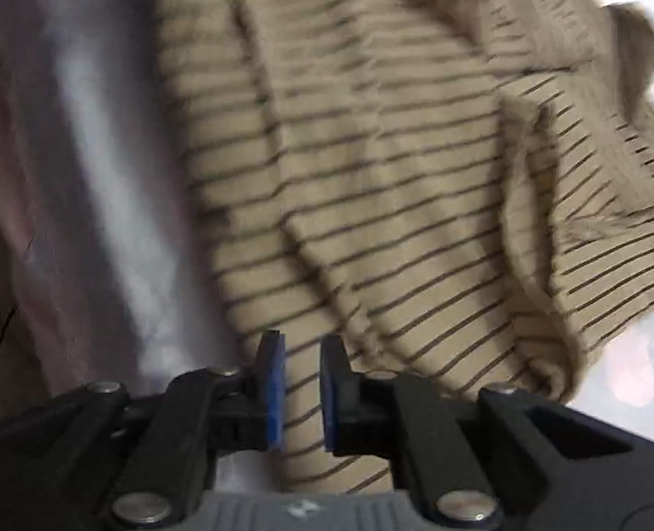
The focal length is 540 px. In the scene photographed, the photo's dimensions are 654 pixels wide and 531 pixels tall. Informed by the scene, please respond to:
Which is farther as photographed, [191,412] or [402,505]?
[191,412]

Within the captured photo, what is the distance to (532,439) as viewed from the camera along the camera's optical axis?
74mm

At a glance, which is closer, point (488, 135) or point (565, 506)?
point (565, 506)

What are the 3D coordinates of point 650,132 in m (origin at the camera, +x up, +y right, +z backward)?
(0.106, 0.275, -0.400)

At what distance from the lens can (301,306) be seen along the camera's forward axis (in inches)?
7.60

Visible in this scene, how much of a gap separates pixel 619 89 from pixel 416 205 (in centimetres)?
28.7

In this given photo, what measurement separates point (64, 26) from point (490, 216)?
0.209 meters

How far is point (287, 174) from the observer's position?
19.7 cm

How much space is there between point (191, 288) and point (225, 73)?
80 millimetres

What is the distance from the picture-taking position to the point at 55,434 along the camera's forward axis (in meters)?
0.076

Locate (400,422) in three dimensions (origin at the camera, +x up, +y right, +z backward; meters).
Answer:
(-0.025, 0.012, -0.085)

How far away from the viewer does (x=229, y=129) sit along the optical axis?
0.620ft

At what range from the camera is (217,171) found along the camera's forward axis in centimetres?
18.6

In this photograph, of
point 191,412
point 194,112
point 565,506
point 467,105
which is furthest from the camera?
point 467,105

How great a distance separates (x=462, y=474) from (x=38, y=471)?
54 mm

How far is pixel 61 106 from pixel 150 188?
0.164 feet

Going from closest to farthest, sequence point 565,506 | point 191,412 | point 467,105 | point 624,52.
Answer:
point 565,506 < point 191,412 < point 467,105 < point 624,52

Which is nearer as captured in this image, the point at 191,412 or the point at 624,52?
the point at 191,412

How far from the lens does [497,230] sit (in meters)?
0.253

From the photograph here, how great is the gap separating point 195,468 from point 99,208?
146 millimetres

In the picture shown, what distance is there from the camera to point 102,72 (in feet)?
0.653

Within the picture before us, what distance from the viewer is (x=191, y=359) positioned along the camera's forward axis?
194 mm

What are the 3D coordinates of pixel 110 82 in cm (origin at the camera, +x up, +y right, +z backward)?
(7.2, -8.6, -20.0)
